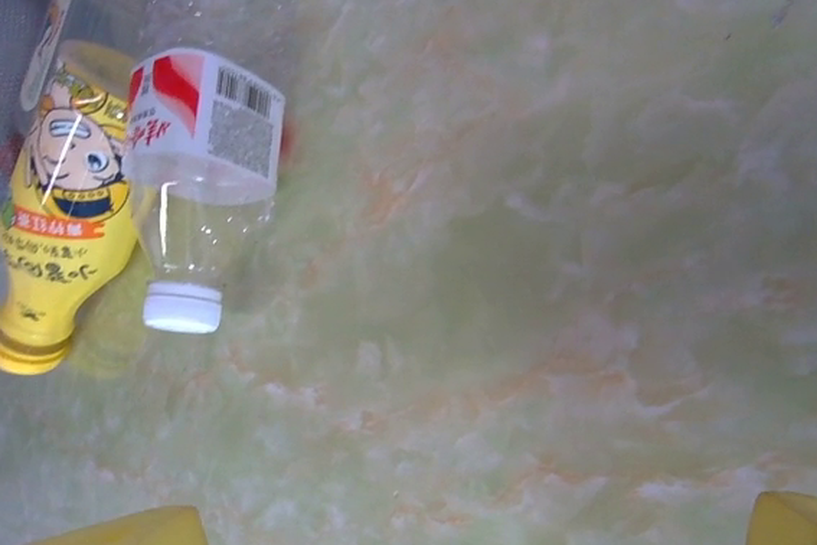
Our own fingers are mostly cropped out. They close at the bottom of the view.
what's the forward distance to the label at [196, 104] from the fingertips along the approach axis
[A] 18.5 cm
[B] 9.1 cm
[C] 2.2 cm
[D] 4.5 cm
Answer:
A
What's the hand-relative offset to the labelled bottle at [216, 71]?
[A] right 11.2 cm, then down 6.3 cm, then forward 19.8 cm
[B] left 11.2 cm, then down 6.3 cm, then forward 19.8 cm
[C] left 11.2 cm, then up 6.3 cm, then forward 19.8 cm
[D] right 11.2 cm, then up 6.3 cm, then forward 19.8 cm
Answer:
C
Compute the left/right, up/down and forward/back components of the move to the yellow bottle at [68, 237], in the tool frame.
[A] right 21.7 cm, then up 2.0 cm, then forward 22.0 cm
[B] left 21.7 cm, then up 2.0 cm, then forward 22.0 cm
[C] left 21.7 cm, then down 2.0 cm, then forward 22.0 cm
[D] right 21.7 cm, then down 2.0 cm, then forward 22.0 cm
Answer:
C
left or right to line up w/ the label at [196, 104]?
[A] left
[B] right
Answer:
A
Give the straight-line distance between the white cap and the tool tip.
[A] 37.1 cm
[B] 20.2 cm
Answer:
B
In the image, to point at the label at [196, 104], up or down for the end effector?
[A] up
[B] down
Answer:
A
